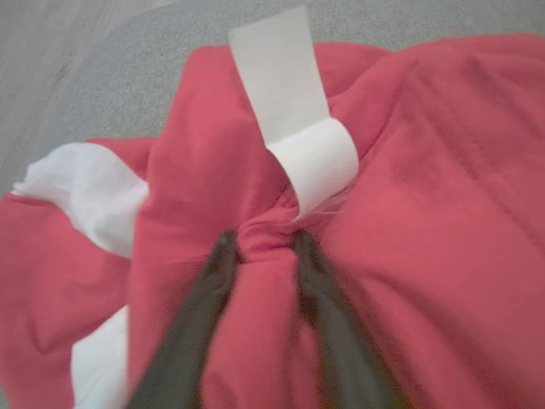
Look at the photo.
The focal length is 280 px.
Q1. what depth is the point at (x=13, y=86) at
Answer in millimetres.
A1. It's about 767 millimetres away.

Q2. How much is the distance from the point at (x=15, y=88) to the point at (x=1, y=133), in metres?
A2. Estimated: 0.152 metres.

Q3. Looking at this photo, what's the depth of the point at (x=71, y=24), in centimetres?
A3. I'd say 83.8 centimetres.

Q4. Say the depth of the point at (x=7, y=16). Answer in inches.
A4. Around 36.0 inches.

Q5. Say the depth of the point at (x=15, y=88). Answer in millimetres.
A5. Approximately 760 millimetres.

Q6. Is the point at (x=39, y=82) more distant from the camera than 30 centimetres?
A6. yes

